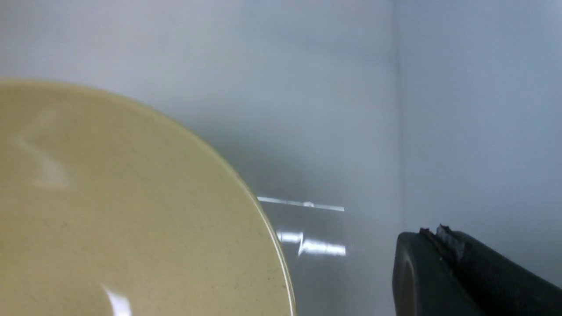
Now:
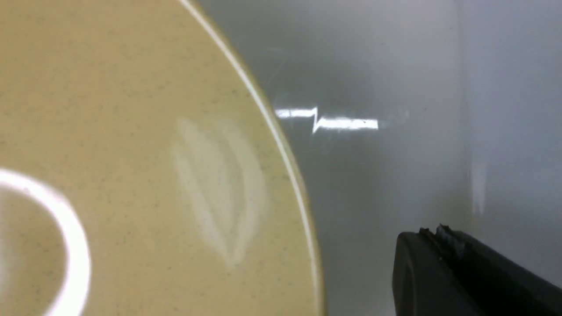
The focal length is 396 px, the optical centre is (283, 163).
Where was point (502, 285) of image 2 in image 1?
on the gripper
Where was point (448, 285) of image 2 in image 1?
on the gripper
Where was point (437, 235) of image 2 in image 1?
on the gripper
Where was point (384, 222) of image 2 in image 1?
out of view
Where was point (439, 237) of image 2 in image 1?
on the gripper
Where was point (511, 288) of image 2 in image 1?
on the gripper
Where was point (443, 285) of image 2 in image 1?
on the gripper
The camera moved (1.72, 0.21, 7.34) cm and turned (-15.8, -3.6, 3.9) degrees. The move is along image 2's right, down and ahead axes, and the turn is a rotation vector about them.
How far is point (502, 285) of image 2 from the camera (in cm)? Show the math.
Match in image 1: it moves with the camera, so can't triangulate
Depth by eye ≈ 8.9 cm
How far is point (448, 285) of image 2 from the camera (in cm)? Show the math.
Match in image 1: it moves with the camera, so can't triangulate
Depth by eye ≈ 8.8 cm
